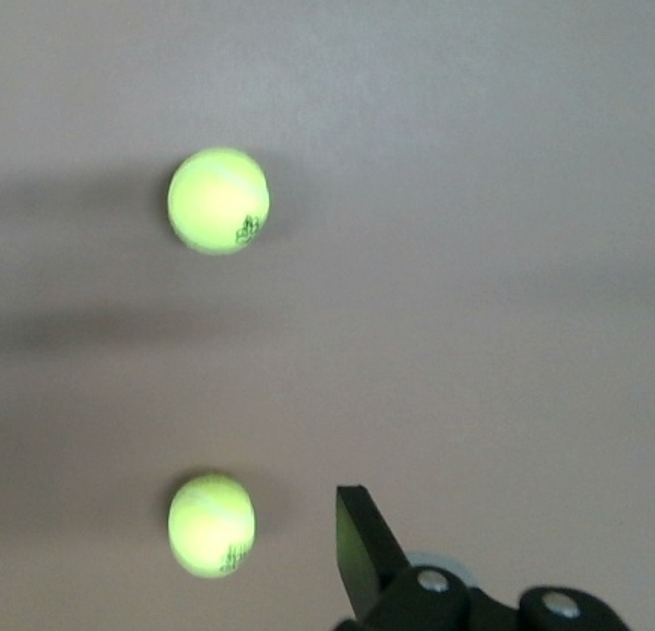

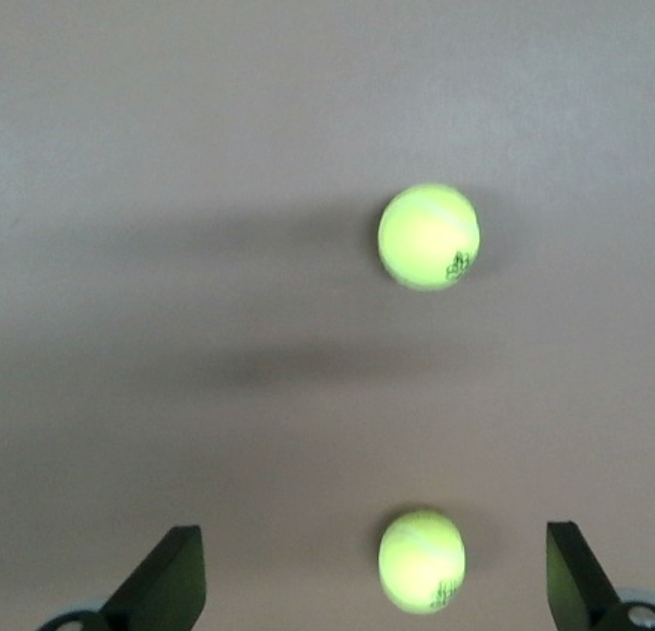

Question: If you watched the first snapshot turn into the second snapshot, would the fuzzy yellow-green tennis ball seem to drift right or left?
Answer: right

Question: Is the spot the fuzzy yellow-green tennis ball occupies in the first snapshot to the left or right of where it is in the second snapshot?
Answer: left

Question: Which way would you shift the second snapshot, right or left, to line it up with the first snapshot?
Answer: left

